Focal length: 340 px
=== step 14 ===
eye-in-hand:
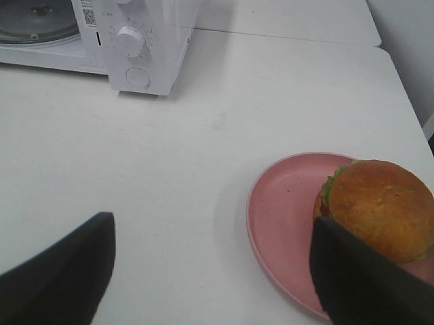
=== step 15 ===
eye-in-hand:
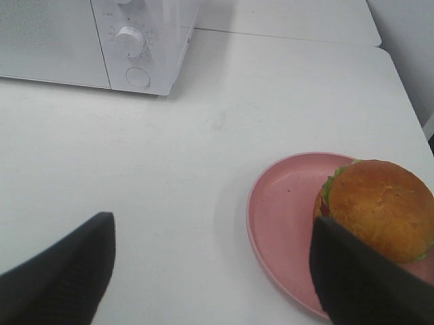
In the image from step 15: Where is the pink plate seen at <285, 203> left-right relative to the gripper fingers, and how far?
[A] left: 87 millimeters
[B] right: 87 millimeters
[B]
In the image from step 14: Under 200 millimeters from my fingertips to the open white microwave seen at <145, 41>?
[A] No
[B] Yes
[A]
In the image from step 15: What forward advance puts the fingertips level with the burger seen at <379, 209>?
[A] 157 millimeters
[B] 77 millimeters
[A]
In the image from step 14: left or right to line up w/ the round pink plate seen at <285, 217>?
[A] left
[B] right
[B]
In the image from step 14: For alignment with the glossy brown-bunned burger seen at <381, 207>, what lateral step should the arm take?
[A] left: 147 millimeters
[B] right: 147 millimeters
[B]
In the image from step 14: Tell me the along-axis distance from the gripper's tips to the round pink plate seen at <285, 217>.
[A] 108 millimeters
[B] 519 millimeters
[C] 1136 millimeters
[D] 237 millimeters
[D]
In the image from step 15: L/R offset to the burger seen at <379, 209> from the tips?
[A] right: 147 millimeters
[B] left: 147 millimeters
[A]
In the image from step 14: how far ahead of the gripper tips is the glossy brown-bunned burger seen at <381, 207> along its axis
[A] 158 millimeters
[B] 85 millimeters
[A]
